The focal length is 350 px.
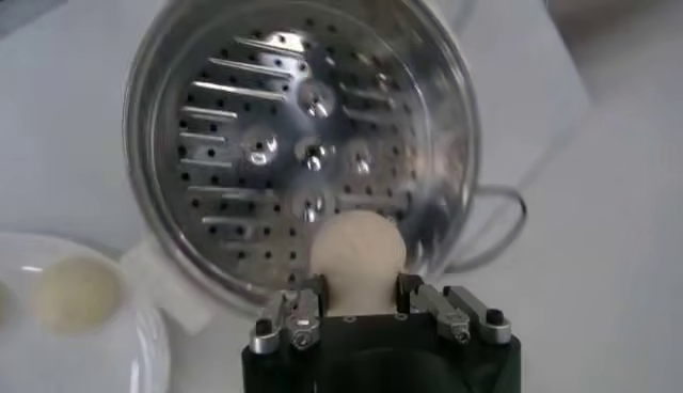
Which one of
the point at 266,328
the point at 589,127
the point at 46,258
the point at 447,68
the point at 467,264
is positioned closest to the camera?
the point at 266,328

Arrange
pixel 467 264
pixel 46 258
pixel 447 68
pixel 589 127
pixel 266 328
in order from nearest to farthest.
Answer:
pixel 266 328 < pixel 447 68 < pixel 46 258 < pixel 467 264 < pixel 589 127

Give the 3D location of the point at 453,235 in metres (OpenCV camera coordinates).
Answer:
(0.093, 0.030, 0.307)

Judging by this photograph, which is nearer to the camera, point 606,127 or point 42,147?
point 42,147

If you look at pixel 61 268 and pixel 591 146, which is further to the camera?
pixel 591 146

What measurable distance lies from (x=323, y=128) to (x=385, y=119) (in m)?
0.064

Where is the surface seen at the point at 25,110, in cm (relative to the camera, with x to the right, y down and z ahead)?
(-34.4, -9.7, 37.8)

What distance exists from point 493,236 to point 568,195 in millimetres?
187

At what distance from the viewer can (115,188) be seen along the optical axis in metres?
0.415

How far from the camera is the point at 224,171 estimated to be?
31.5 cm

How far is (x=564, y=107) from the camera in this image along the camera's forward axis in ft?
2.096

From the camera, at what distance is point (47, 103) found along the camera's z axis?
0.384 m

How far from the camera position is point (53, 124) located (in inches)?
15.27

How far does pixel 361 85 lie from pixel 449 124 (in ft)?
0.310

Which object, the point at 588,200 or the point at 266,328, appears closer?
the point at 266,328

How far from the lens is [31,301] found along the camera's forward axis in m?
0.386

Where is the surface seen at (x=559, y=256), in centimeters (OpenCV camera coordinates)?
(40.1, 10.5, 65.7)

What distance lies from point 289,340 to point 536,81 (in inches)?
25.66

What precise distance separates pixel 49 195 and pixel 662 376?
1.189 meters

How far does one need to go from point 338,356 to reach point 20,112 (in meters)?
0.450

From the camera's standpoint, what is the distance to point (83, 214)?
1.325ft

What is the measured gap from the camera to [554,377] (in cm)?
69.3

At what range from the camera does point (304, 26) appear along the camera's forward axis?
33.1 centimetres
